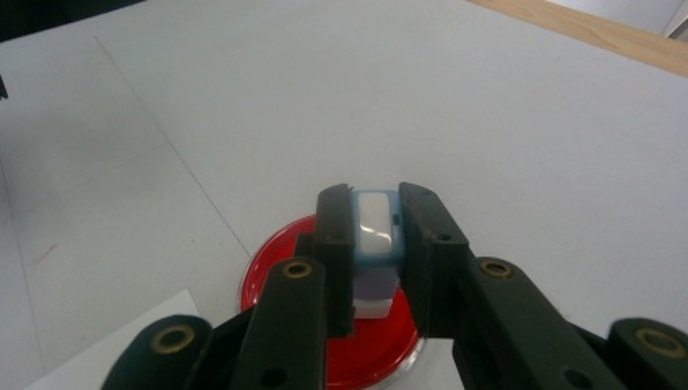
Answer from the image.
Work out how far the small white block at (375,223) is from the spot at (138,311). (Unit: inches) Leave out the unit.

5.0

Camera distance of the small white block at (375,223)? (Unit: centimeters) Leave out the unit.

9.2

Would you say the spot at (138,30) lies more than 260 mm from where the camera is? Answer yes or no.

Yes

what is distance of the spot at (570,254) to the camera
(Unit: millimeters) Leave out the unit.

162

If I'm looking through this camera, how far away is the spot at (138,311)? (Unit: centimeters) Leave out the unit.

15.7

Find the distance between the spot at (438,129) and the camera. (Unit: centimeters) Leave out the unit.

22.1

